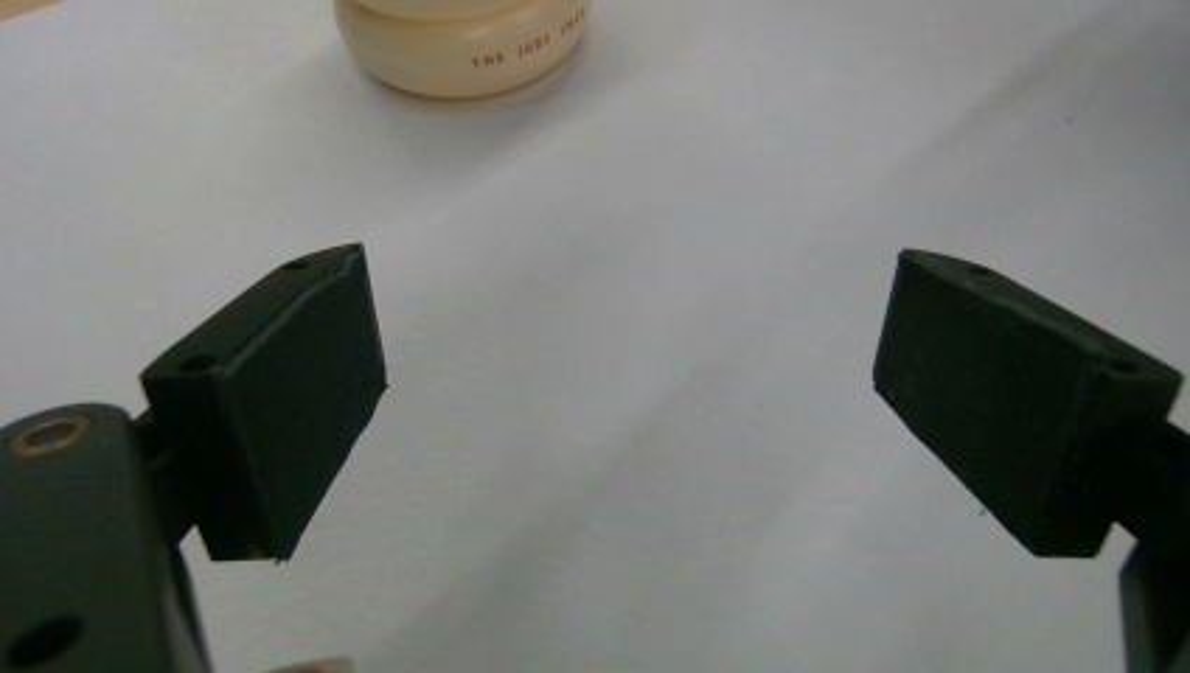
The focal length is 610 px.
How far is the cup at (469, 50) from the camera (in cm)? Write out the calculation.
True span ≈ 8.2 cm
Opposite edges: (352, 50), (568, 50)
Apparent span = 568 - 352 = 216 px
Distance = focal length × true span / apparent span = 610 × 8.2 / 216 = 23.2 cm
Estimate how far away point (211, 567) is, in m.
0.149
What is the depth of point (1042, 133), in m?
0.225
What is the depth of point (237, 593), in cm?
14.6
